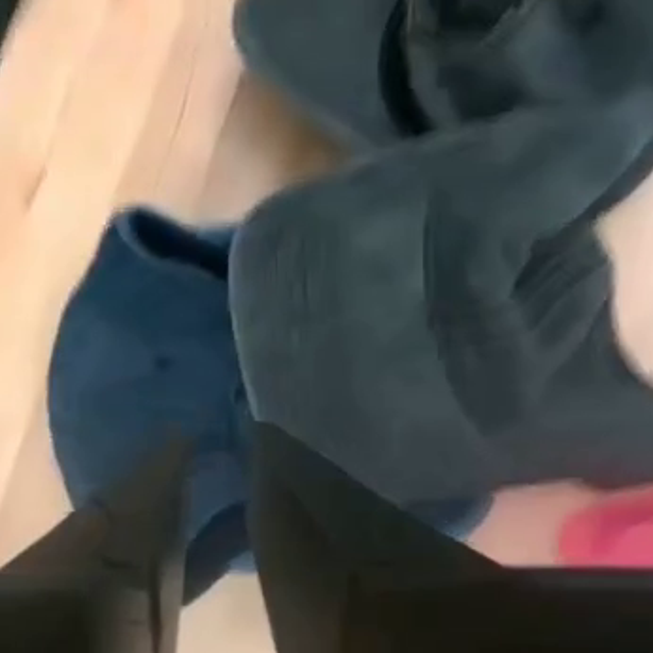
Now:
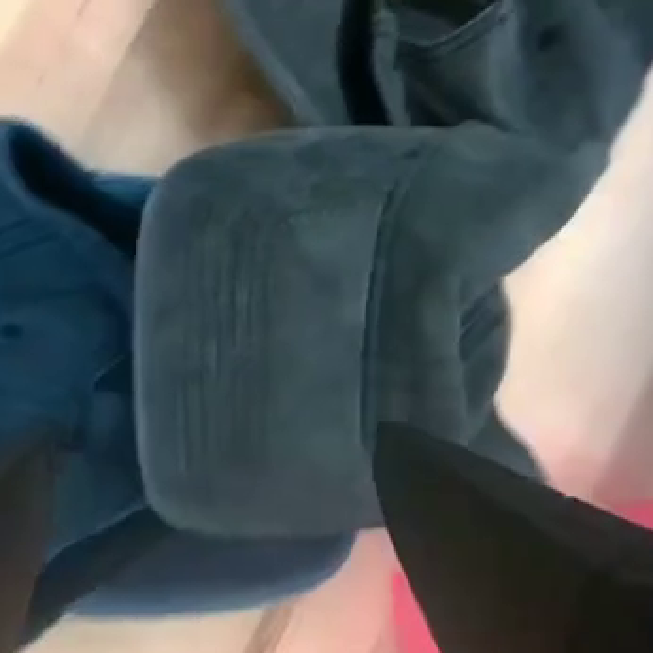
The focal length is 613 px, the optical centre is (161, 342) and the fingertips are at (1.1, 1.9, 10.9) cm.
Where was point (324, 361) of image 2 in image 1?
[394, 331]
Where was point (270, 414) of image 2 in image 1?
[357, 382]
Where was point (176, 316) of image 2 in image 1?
[263, 317]
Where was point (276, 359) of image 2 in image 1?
[350, 336]
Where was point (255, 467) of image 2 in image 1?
[355, 430]
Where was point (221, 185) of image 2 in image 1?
[285, 217]
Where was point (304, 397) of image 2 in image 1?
[383, 364]
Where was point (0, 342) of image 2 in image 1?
[157, 372]
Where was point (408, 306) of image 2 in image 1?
[457, 272]
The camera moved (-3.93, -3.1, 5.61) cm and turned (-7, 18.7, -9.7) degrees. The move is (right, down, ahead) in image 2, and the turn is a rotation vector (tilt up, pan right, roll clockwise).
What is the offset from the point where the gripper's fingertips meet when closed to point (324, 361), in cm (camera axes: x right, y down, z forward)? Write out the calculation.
Match in image 1: (394, 331)
Lens distortion: small
Corrected for the turn = (394, 331) rotated by (7, -18.7, 9.7) degrees = (190, 279)
Disparity in x = 190 - 324 = -134 px
Pixels from centre = 190 - 161 = 29 px
Depth = (focal length × move right - pixels from centre × move ahead) / disparity = (613 × (-3.93) - 29 × 5.61) / (-134) = (-2409.09 - 162.69) / (-134) = -2571.78 / (-134) = 19.2 cm
Right of the camera = (x - centre x) × depth / focal length = (324 - 161) × 19.2 / 613 = 5.1 cm
Down from the camera = (y - centre y) × depth / focal length = (361 - 342) × 19.2 / 613 = 0.6 cm
From the fingertips = (right, down, depth) - fingertips = (5.1, 0.6, 19.2) - (1.1, 1.9, 10.9) = (4.0, -1.3, 8.3) cm
Would the fingertips close on that exact spot? no
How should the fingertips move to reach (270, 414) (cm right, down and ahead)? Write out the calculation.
Match in image 1: (357, 382)
Lens distortion: small
Corrected for the turn = (357, 382) rotated by (7, -18.7, 9.7) degrees = (148, 321)
Disparity in x = 148 - 270 = -122 px
Pixels from centre = 148 - 161 = -13 px
Depth = (focal length × move right - pixels from centre × move ahead) / disparity = (613 × (-3.93) - (-13) × 5.61) / (-122) = (-2409.09 - (-72.93)) / (-122) = -2336.16 / (-122) = 19.1 cm
Right of the camera = (x - centre x) × depth / focal length = (270 - 161) × 19.1 / 613 = 3.4 cm
Down from the camera = (y - centre y) × depth / focal length = (414 - 342) × 19.1 / 613 = 2.2 cm
From the fingertips = (right, down, depth) - fingertips = (3.4, 2.2, 19.1) - (1.1, 1.9, 10.9) = (2.3, 0.3, 8.2) cm
Would the fingertips close on that exact spot? no
